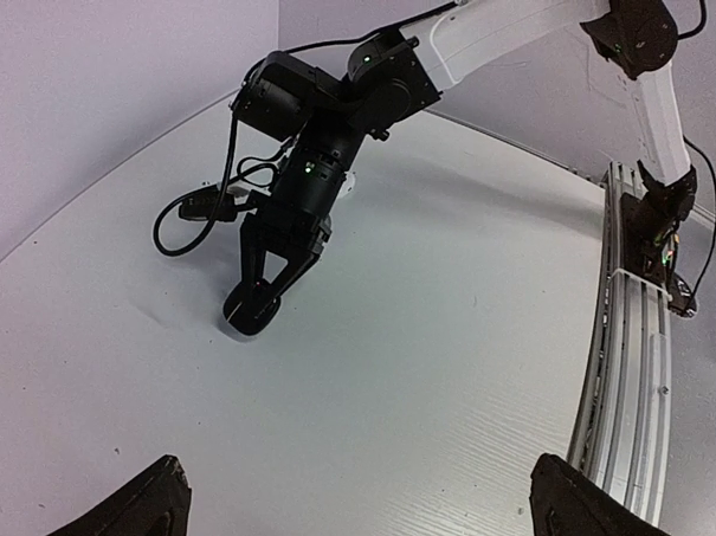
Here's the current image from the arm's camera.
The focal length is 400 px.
the case at x=250, y=310 forward separation from the gripper tips along the approach axis = 25.0 centimetres
the case at x=250, y=310 horizontal side vs hand = Left
